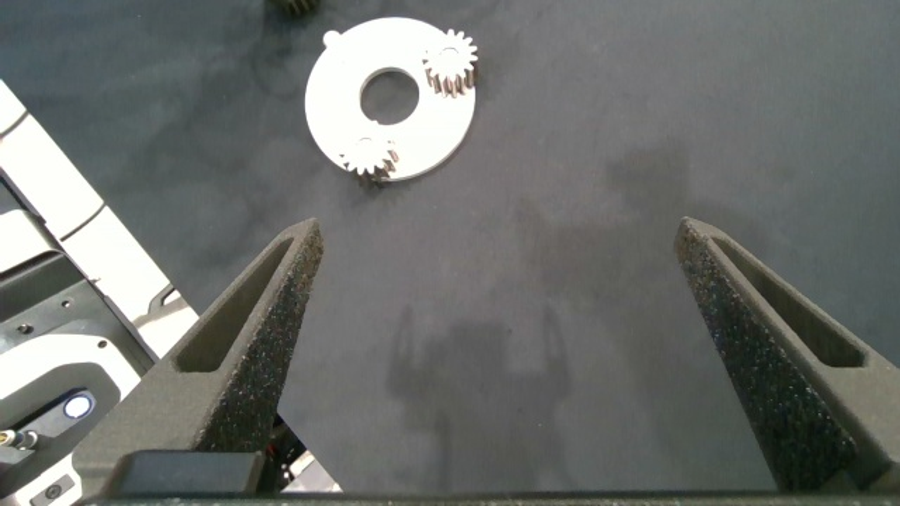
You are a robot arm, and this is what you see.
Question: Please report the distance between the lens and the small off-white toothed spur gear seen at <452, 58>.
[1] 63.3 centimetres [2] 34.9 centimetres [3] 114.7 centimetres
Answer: 2

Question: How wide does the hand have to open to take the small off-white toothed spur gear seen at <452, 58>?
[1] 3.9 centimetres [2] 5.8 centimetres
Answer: 1

